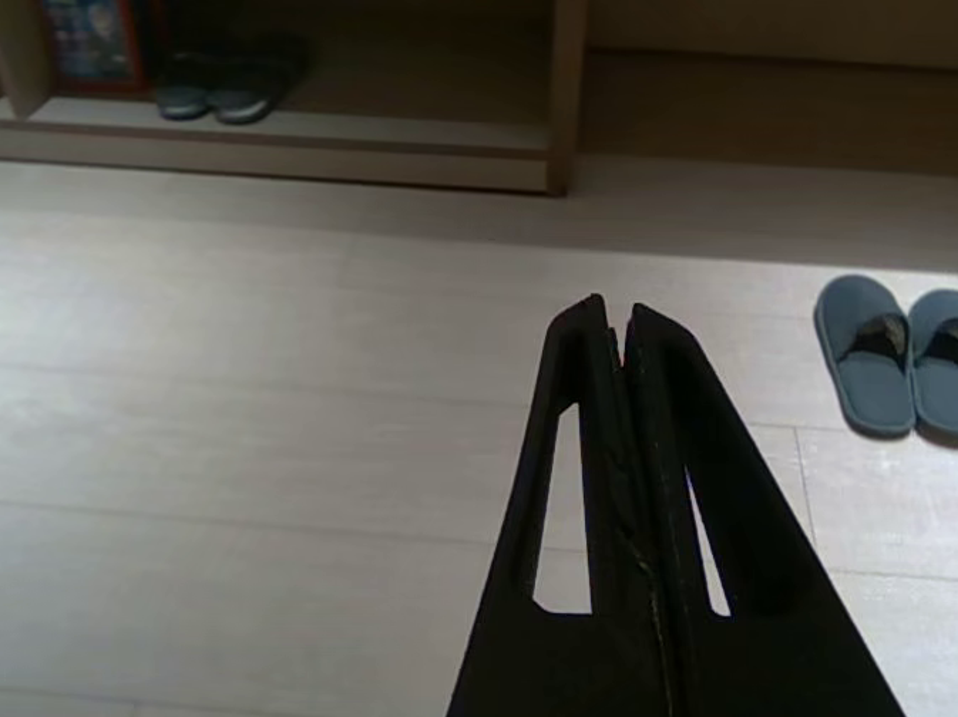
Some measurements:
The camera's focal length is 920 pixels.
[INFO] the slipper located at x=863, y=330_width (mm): 97
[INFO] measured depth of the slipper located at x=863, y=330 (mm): 1113
